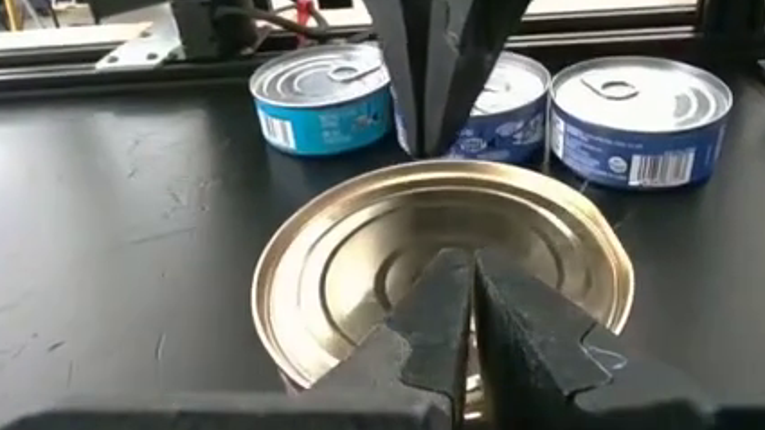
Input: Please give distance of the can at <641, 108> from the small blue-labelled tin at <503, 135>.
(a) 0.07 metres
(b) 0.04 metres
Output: (a) 0.07 metres
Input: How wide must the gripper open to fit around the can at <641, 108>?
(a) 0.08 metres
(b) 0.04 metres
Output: (a) 0.08 metres
